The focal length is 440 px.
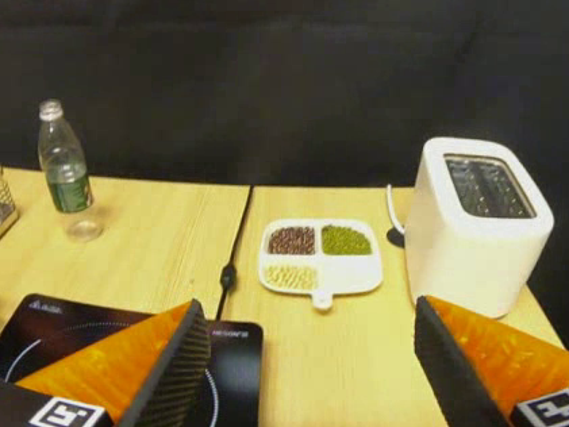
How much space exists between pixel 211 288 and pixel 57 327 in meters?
0.193

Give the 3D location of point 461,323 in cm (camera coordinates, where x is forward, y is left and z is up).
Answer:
(12.7, -5.5, -4.3)

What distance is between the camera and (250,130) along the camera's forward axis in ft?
2.308

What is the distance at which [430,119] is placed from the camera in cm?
69.1

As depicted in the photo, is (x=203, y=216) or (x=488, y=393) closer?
(x=488, y=393)

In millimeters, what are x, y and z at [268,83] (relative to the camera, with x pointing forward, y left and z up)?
(646, 26, 230)

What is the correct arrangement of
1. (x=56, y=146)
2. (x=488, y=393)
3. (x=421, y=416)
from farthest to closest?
(x=56, y=146) > (x=421, y=416) > (x=488, y=393)

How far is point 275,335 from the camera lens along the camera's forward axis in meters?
0.454

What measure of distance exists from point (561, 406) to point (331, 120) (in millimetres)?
661

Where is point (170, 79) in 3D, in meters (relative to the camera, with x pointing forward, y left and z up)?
(0.640, 0.184, 0.236)

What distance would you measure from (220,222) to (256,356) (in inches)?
11.34

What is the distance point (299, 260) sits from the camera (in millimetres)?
555

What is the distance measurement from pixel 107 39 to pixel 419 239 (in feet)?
1.848

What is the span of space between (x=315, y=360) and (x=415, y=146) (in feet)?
1.551

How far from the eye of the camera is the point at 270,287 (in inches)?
20.10

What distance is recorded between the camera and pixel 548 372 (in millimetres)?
91

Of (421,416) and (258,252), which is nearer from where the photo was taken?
(421,416)

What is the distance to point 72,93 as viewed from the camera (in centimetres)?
65.4

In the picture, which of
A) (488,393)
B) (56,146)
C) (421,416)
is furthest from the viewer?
(56,146)

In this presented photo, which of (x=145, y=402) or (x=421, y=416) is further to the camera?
(x=421, y=416)

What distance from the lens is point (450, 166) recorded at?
448 millimetres

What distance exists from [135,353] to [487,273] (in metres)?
0.364

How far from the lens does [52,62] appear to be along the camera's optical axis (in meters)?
0.611
